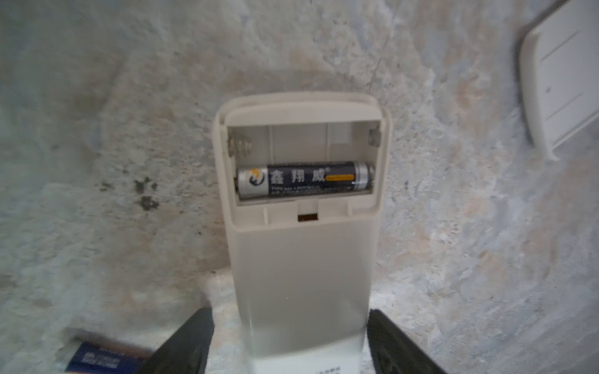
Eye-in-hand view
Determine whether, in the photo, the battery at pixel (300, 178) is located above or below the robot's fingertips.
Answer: Above.
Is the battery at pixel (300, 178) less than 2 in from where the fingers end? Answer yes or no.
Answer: No.
